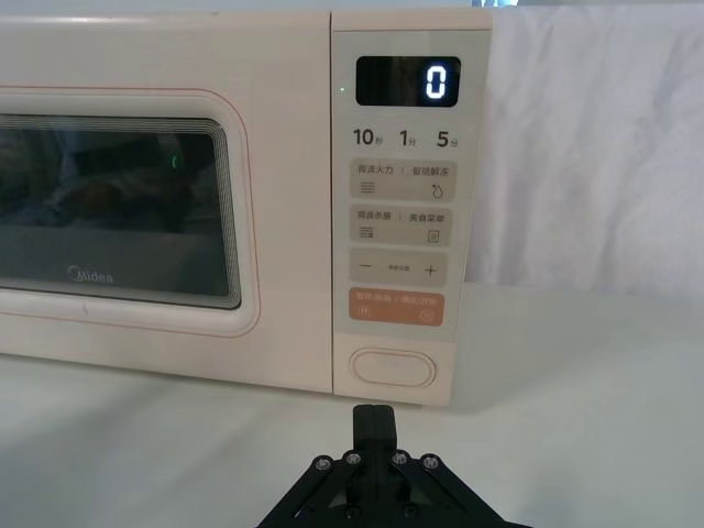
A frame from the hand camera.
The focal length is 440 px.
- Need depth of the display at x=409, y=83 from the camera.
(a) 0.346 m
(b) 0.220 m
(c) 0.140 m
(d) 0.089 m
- b
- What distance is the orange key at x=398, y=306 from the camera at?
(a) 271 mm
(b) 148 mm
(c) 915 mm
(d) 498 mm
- a
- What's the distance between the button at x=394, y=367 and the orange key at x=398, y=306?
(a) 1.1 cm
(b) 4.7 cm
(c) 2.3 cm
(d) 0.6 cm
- b
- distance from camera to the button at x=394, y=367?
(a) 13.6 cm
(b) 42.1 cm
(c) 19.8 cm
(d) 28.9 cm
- d
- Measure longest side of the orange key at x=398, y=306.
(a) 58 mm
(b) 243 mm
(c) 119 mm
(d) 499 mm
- a
